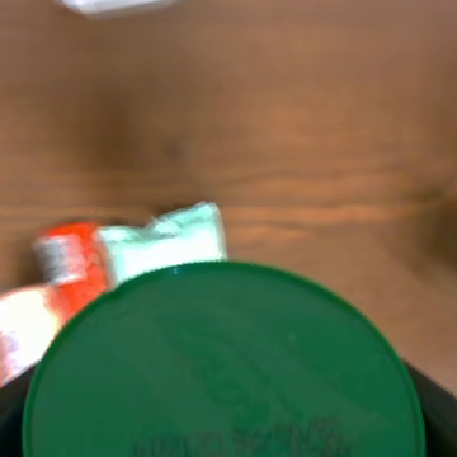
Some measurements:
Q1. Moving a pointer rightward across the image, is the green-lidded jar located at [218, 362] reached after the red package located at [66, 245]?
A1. yes

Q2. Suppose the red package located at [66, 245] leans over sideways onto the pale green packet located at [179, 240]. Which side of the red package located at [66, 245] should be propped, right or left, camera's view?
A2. right

